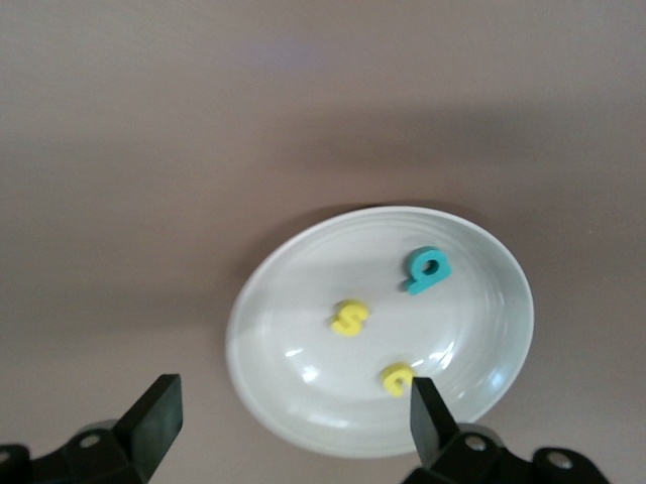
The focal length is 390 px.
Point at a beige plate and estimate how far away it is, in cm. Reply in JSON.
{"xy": [274, 304], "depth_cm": 25.5}
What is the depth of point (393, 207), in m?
0.221
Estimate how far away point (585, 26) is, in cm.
20.6
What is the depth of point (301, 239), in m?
0.222
